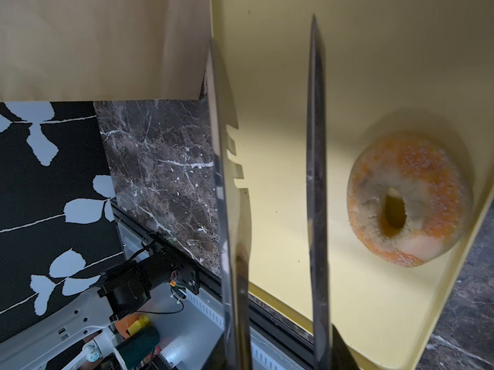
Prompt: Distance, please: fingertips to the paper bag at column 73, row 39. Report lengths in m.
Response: About 0.265 m

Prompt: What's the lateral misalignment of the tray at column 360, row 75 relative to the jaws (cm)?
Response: Right: 6.7 cm

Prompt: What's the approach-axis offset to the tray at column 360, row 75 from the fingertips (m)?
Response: About 0.152 m

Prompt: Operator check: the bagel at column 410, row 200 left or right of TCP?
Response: Right

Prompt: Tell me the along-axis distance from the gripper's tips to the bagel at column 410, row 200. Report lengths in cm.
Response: About 8.8 cm

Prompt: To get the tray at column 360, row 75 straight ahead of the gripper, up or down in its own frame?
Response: Up

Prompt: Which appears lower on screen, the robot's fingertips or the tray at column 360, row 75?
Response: The robot's fingertips

